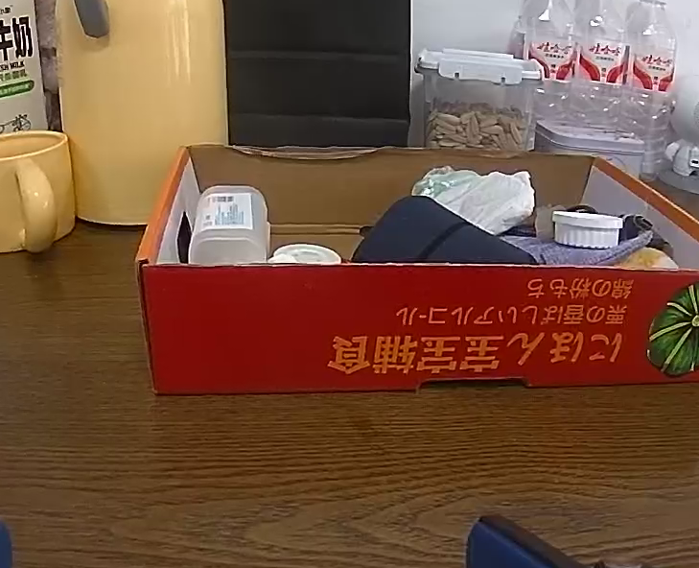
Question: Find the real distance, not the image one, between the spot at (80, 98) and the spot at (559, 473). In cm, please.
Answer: 44.0

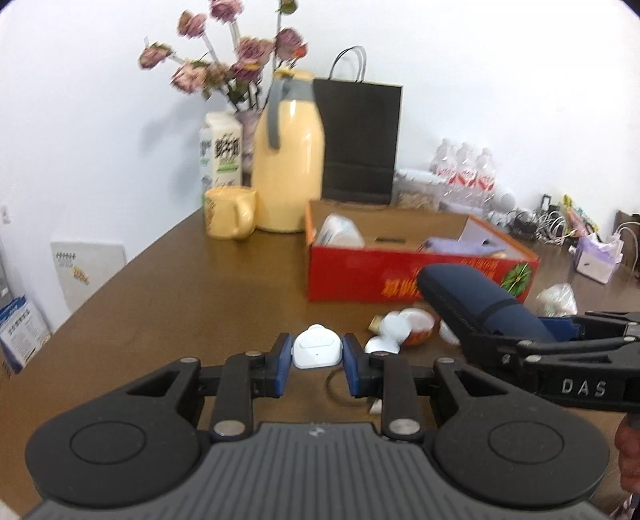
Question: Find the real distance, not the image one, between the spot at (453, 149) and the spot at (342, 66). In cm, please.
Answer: 37.1

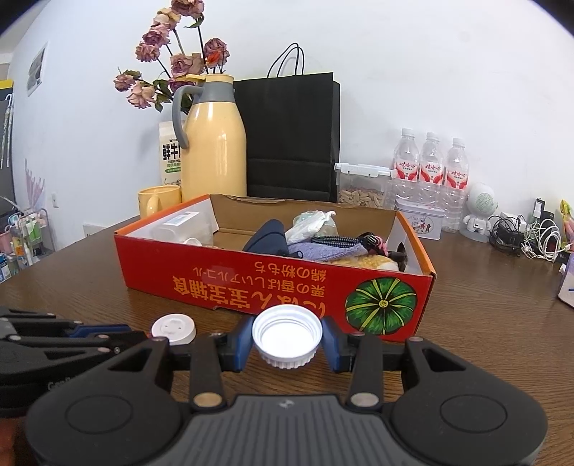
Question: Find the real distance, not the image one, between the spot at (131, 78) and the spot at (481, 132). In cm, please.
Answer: 93.4

